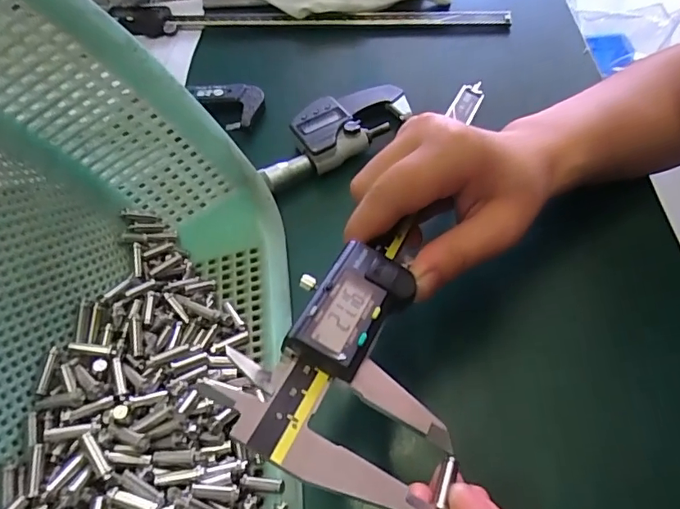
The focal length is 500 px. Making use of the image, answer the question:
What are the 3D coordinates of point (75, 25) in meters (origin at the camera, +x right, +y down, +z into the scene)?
(-0.112, -0.098, 0.213)

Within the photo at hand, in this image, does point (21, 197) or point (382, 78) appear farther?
point (382, 78)

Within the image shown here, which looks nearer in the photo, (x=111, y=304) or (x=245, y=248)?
(x=111, y=304)

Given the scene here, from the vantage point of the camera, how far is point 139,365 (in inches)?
10.00

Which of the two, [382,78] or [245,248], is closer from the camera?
[245,248]

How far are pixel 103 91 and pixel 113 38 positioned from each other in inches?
1.05

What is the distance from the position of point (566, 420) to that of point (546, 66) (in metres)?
0.309

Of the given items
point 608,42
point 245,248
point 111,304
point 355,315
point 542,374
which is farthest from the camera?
point 608,42

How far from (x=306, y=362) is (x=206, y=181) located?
152 mm

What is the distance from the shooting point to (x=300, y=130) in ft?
1.142

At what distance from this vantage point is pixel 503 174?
0.231 metres

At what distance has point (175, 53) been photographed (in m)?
0.436

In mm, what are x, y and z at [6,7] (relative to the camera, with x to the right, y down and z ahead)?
(-131, -98, 197)

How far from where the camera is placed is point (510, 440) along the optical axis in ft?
1.162

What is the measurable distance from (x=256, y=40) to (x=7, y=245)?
11.93 inches

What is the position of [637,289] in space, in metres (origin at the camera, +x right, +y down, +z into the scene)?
(0.197, 0.022, 0.329)

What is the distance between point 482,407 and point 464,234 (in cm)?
18.3

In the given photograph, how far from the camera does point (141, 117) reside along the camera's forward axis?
258 mm

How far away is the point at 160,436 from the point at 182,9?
1.292 feet

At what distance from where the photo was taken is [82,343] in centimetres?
24.5

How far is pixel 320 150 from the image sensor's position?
334 millimetres

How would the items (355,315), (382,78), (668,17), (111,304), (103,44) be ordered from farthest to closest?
(668,17), (382,78), (111,304), (103,44), (355,315)

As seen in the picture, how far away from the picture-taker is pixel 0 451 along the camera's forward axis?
0.211m
